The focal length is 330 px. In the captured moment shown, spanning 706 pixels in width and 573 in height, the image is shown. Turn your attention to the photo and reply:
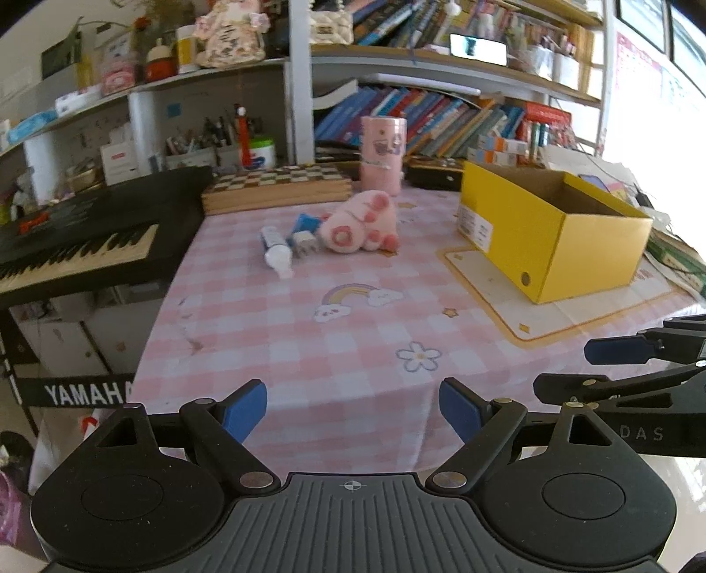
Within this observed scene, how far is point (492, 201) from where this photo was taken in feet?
1.33

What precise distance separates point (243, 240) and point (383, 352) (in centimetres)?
30.7

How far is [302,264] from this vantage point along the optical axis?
42.3cm

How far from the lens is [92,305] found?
2.662 feet

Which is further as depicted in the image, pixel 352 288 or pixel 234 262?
pixel 234 262

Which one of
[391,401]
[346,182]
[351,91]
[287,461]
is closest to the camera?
[391,401]

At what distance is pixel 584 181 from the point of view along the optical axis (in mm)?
451

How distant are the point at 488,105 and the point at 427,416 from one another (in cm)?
85.7

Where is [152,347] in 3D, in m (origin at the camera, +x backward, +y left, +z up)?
(-0.295, 0.210, -0.045)

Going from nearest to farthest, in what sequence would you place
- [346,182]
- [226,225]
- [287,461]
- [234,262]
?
[287,461] → [234,262] → [226,225] → [346,182]

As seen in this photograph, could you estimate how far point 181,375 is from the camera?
26.7 centimetres

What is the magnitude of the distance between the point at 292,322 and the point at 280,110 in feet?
2.53

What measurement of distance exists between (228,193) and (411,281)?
39.0 cm

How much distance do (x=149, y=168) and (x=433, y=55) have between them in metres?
0.76

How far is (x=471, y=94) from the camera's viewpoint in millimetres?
730

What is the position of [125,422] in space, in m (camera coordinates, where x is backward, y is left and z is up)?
(-0.074, 0.067, -0.035)

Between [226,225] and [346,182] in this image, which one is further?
[346,182]

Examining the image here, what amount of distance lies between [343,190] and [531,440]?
0.59m

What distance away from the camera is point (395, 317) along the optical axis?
1.105ft

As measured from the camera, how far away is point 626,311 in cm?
34.3

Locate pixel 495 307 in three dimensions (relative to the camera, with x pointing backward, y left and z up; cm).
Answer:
(-35.1, -15.9, -0.4)

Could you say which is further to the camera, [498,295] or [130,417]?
[498,295]

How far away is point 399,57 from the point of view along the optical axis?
611mm
